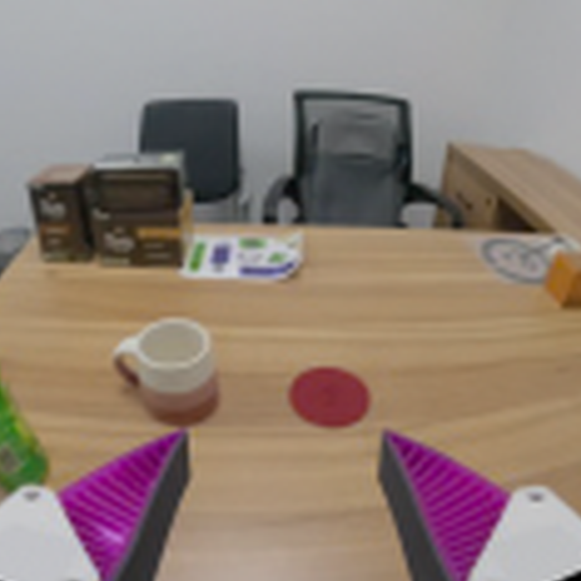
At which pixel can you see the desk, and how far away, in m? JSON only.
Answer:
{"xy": [469, 360], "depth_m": 0.520}

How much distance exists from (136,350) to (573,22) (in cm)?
174.1

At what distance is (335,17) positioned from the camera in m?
1.462

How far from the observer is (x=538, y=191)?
109.9 cm

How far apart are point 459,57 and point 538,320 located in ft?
4.799

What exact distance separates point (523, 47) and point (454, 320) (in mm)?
1606

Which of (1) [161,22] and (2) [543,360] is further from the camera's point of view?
(1) [161,22]

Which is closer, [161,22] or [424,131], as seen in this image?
[161,22]

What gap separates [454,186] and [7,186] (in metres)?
1.998

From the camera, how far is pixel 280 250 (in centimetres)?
73.0

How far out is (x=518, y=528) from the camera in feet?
0.252

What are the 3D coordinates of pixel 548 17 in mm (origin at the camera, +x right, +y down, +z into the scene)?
(1053, -1073, 1235)

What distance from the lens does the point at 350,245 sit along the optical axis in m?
0.757

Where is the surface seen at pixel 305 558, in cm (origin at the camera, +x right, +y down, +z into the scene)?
(1.3, 22.3, 31.0)

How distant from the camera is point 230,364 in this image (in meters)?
0.503

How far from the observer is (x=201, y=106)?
143.4 cm

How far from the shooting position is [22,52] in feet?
4.601

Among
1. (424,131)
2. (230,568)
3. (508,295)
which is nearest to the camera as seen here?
(230,568)
